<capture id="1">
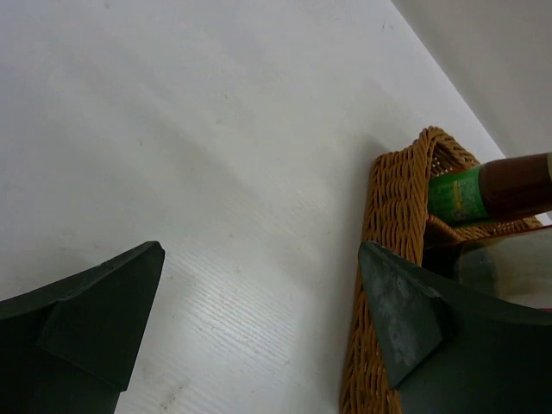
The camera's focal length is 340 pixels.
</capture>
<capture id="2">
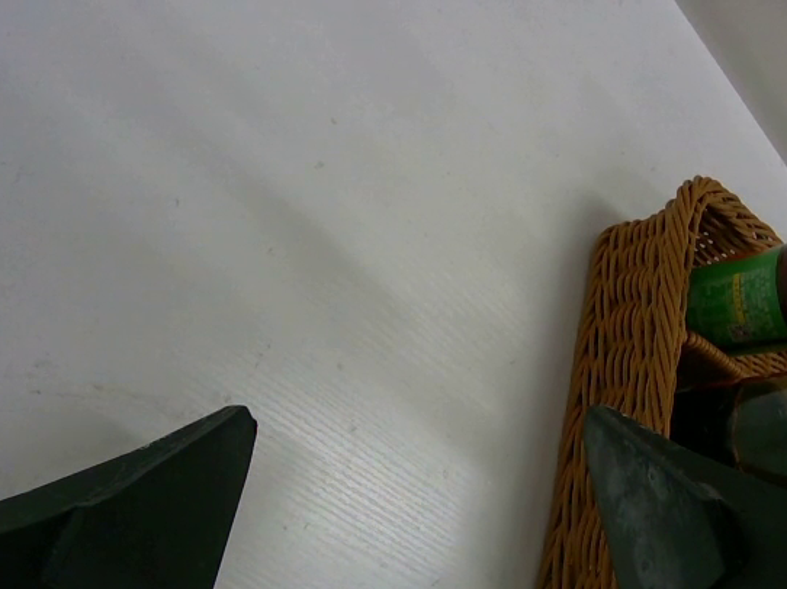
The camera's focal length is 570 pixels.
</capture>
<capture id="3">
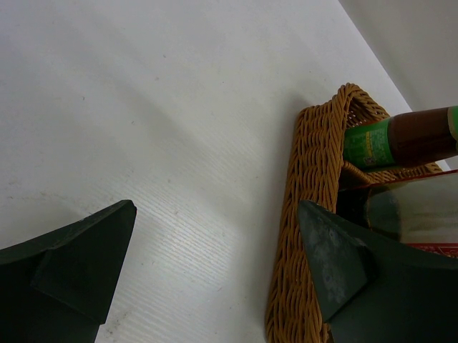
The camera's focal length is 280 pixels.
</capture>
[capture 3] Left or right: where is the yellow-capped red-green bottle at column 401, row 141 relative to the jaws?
right

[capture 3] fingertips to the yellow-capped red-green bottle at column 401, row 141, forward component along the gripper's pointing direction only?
around 4.0in

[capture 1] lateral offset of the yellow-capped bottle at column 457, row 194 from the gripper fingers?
6.5in right

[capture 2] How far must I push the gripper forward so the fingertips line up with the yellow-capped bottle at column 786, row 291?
around 4.2in

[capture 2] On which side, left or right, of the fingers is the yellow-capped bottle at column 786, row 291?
right

